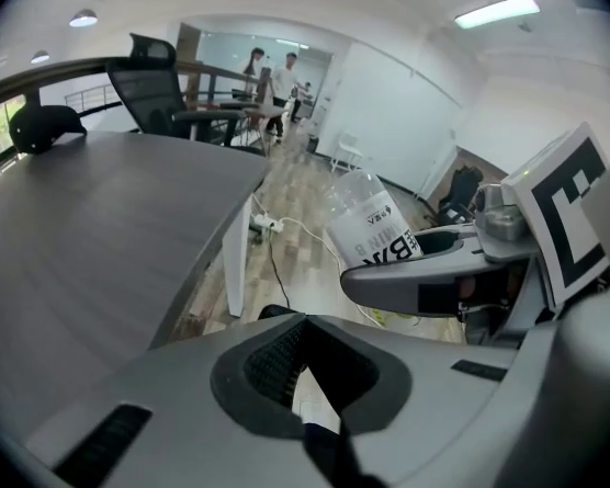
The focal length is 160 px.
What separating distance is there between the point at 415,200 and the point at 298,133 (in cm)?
348.9

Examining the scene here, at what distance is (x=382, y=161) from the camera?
9.605 ft

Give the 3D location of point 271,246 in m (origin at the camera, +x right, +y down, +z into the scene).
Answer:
(-0.233, 0.016, 1.147)

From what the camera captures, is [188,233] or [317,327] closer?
[317,327]

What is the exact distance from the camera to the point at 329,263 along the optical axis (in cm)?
121.1

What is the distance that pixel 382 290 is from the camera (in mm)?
98

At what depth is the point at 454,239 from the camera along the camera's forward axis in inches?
4.65

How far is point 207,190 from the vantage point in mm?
185

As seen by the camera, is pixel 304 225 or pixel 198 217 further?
pixel 304 225

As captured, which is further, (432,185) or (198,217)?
(432,185)

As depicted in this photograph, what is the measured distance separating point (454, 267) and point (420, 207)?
3.789 metres

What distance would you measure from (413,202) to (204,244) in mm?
3790

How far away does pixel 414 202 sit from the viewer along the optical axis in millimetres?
3068

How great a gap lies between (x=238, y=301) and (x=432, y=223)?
3.218 m

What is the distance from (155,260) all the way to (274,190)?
1.654 m

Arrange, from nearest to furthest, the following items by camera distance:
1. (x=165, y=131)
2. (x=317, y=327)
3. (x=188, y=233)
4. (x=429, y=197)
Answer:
1. (x=317, y=327)
2. (x=188, y=233)
3. (x=165, y=131)
4. (x=429, y=197)

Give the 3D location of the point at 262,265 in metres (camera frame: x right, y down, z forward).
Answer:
(-0.263, 0.139, 1.018)

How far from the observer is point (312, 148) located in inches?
115.32

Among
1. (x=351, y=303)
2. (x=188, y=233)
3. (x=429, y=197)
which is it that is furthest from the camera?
(x=429, y=197)

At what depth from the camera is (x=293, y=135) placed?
3.694 m

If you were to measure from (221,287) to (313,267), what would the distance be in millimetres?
601

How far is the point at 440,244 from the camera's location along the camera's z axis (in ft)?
0.433

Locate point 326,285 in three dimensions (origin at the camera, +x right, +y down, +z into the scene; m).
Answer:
(0.140, 0.276, 1.076)
